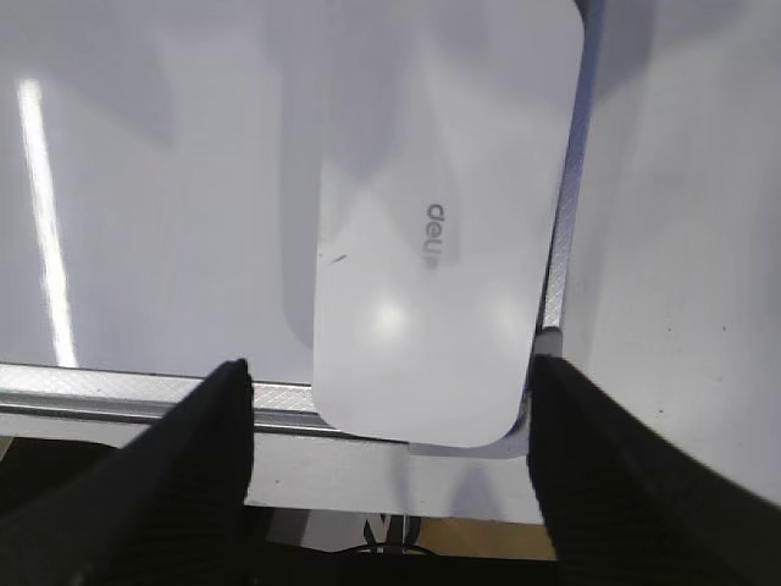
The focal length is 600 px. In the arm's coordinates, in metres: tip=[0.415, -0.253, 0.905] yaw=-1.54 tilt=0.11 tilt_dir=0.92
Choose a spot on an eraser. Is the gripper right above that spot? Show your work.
Eraser: at (439, 233)
Spot straight below the gripper: (398, 306)
Offset right in the picture ≈ 0.010 m
Offset up in the picture ≈ 0.021 m
Picture right, in the arm's axes = (cos(yaw), sin(yaw)) = (cos(-1.54), sin(-1.54)) = (0.031, -1.000)
Picture up, in the arm's axes = (-sin(yaw), cos(yaw)) = (1.000, 0.031)
Move = offset right × picture right + offset up × picture up = 0.010 × (0.031, -1.000) + 0.021 × (1.000, 0.031) = (0.021, -0.009) m
New position = tip + move = (0.415, -0.253) + (0.021, -0.009) = (0.436, -0.262) m
Distance to move = √(0.021² + (-0.009)²) = 0.023 m
Lined up (within 0.02 m)? 0.023 ≥ 0.02, so no
